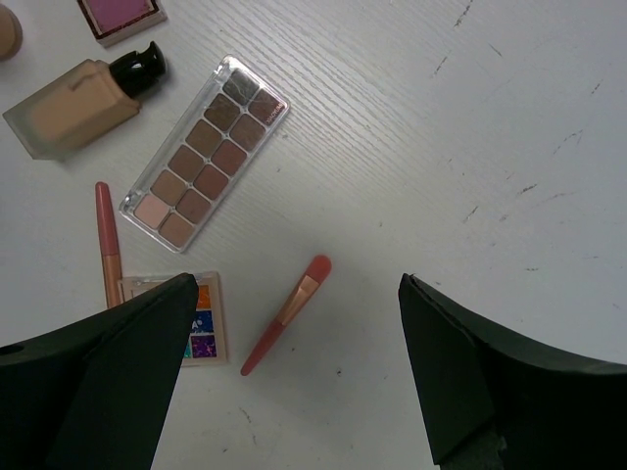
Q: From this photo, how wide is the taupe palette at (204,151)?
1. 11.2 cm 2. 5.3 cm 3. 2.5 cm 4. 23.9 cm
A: 2
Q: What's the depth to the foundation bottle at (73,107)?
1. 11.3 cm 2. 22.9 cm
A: 2
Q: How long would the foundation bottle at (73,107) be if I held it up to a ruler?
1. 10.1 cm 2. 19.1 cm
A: 1
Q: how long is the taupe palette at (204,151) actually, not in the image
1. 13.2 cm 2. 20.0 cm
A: 1
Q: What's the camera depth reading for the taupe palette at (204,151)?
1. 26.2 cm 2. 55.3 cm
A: 1
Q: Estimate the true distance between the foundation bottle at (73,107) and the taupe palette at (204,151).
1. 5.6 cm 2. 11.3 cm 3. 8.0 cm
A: 3
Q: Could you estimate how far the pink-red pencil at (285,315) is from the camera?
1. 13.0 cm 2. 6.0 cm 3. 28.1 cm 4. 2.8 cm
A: 3
